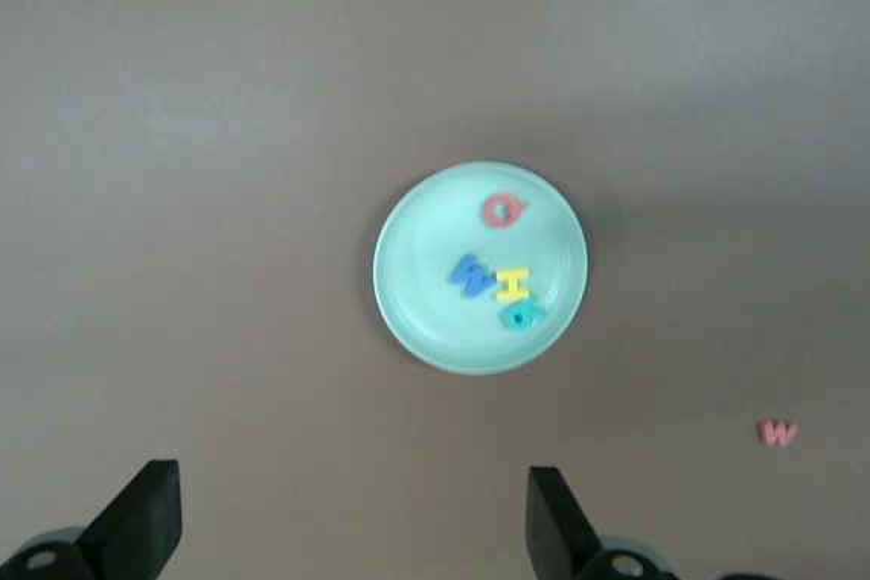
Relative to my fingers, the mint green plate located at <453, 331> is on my right.
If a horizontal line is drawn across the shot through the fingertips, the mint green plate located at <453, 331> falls above it.
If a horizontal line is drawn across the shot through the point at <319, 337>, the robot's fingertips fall below it.
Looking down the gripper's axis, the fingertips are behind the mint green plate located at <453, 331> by 42 cm.
